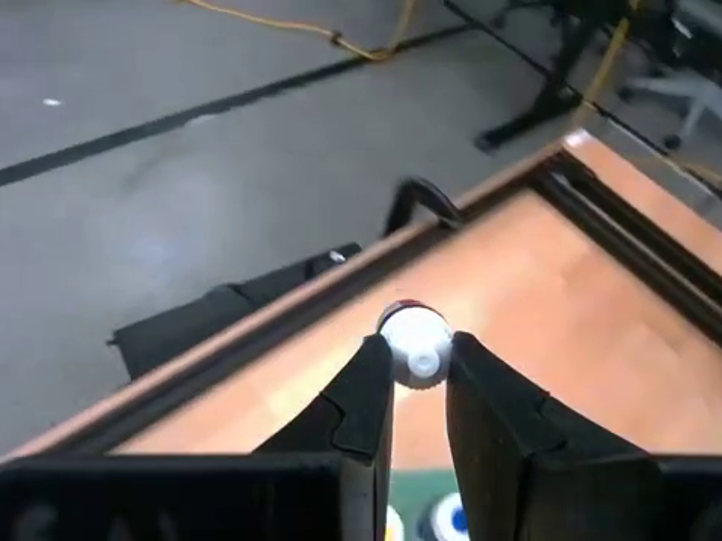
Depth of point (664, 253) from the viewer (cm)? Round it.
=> 56 cm, roughly.
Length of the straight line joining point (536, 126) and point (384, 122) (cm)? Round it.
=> Roughly 66 cm.
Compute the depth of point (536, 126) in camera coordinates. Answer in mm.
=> I'd estimate 2021 mm.
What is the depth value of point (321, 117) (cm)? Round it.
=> Roughly 184 cm from the viewpoint.
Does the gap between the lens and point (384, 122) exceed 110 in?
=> No
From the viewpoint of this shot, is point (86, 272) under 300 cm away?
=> Yes
